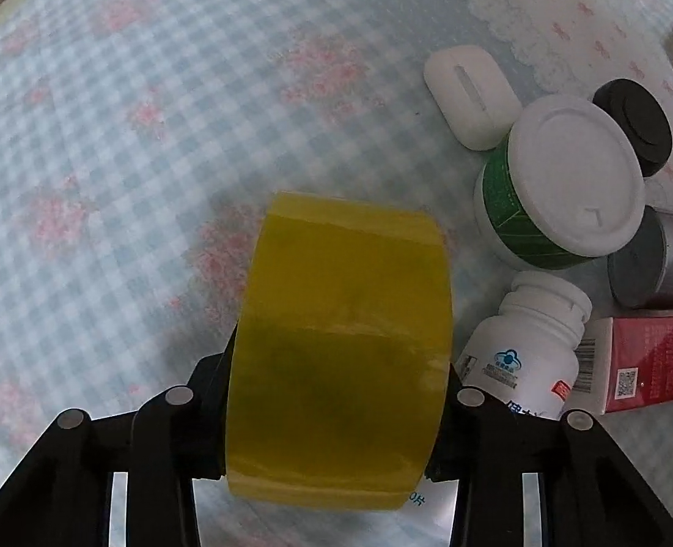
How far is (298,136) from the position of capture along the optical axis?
0.172m

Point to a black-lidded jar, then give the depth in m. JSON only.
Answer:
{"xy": [634, 122], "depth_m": 0.134}

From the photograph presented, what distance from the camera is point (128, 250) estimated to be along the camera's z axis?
163 mm

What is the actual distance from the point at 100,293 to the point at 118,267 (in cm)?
1.7

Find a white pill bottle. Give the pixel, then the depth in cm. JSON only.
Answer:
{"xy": [527, 345], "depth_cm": 12.3}

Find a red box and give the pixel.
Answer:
[656,361]

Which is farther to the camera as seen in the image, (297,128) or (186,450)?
(297,128)

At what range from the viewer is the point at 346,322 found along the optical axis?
3.05 inches

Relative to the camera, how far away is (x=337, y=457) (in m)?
0.075

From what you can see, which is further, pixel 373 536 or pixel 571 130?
pixel 373 536

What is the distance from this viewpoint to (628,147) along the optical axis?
0.123 meters

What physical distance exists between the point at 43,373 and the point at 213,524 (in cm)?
11.7

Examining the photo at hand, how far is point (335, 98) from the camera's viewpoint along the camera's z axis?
176 millimetres

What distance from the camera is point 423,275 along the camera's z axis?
84 millimetres

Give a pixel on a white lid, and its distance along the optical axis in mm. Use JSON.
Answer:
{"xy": [563, 180], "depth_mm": 122}

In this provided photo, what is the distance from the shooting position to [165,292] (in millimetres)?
160

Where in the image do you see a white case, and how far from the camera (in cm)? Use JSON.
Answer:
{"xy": [469, 95], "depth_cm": 16.4}

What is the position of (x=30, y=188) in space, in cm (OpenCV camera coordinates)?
(-18.5, -4.6, 16.8)

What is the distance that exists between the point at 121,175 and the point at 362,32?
15.6 centimetres

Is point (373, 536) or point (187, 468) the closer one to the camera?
point (187, 468)

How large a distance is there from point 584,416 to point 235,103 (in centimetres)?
19.5

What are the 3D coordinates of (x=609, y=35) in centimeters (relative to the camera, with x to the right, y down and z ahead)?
(21.3, -17.3, 18.7)

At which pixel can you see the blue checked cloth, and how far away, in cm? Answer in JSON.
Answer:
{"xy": [82, 164], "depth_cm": 17.0}
